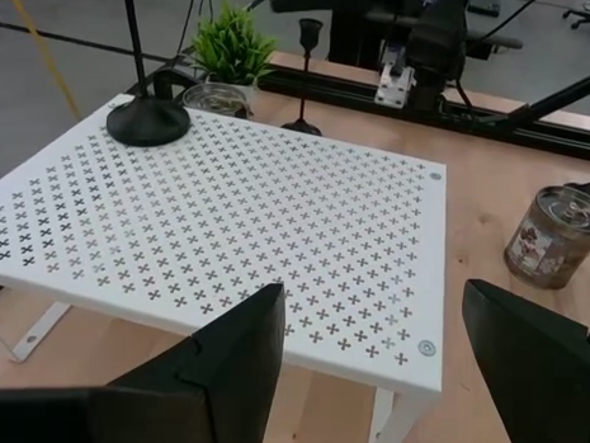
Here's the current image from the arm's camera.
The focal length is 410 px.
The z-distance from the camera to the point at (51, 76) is 2486 mm.
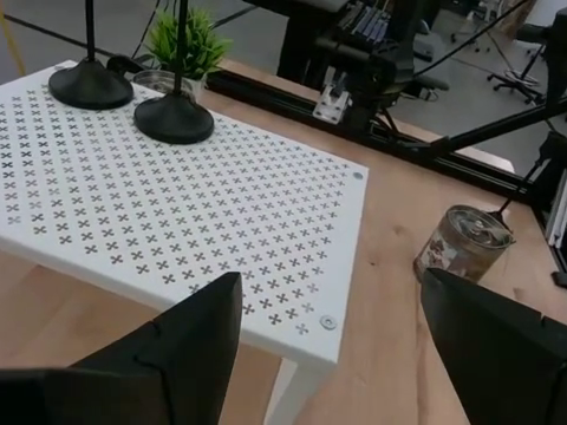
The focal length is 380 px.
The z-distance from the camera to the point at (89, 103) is 327 mm.
